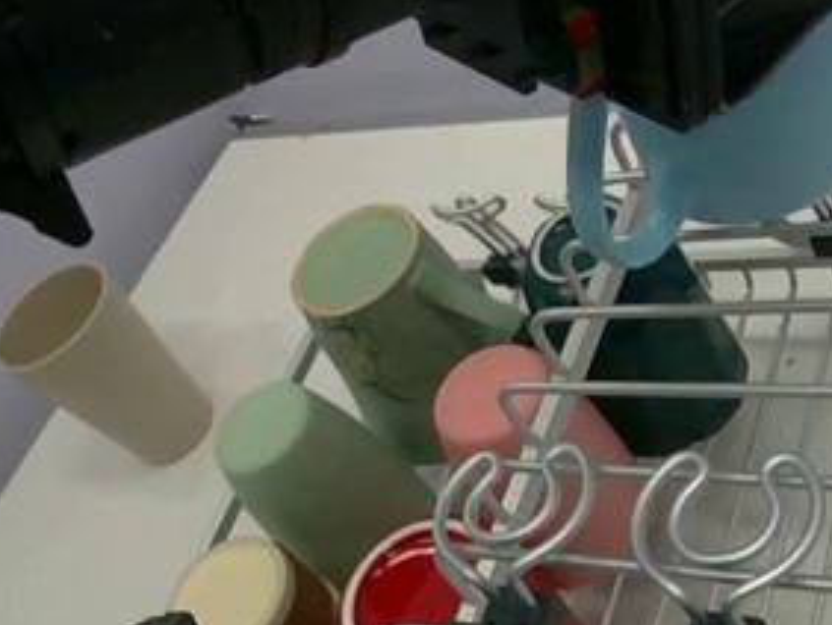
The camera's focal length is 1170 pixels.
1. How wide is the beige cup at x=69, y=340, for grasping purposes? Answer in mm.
It measures about 71 mm.
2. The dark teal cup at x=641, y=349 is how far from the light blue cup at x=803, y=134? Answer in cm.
It's about 19.5 cm.
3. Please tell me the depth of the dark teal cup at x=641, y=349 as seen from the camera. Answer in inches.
20.0 in, roughly.
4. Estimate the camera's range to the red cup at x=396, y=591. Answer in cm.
Roughly 47.4 cm from the viewpoint.
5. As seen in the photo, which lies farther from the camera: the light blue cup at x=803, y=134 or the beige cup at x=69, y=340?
The beige cup lies farther out.
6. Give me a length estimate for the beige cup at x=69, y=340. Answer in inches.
It measures roughly 5.6 in.
